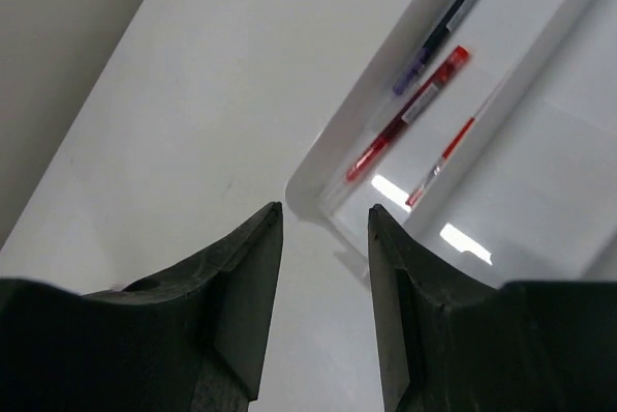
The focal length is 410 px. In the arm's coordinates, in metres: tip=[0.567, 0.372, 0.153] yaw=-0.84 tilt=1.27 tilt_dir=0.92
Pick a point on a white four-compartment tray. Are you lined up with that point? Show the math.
White four-compartment tray: at (552, 169)
Where the gripper would land if it went straight down: (428, 248)
Offset right in the image ≈ 0.073 m
Offset up in the image ≈ 0.037 m
Image right, in the arm's axes = (cos(yaw), sin(yaw)) = (cos(-0.84), sin(-0.84)) = (0.667, -0.745)
Image up, in the arm's axes = (-sin(yaw), cos(yaw)) = (0.745, 0.667)
Move = offset right * image right + offset up * image up = 0.073 * (0.667, -0.745) + 0.037 * (0.745, 0.667) = (0.076, -0.030) m
Target = tip + move = (0.567, 0.372) + (0.076, -0.030) = (0.643, 0.342) m
Length of the move = sqrt(0.076^2 + (-0.030)^2) = 0.082 m
Lined up (within 0.02 m)? 0.082 >= 0.02, so no
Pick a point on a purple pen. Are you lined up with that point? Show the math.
Purple pen: at (462, 5)
Where the gripper would land if it went straight down: (428, 248)
Offset right in the image ≈ 0.039 m
Offset up in the image ≈ 0.149 m
Image right, in the arm's axes = (cos(yaw), sin(yaw)) = (cos(-0.84), sin(-0.84)) = (0.667, -0.745)
Image up, in the arm's axes = (-sin(yaw), cos(yaw)) = (0.745, 0.667)
Move = offset right * image right + offset up * image up = 0.039 * (0.667, -0.745) + 0.149 * (0.745, 0.667) = (0.137, 0.070) m
Target = tip + move = (0.567, 0.372) + (0.137, 0.070) = (0.704, 0.442) m
Length of the move = sqrt(0.137^2 + 0.070^2) = 0.154 m
Lined up (within 0.02 m)? 0.154 >= 0.02, so no
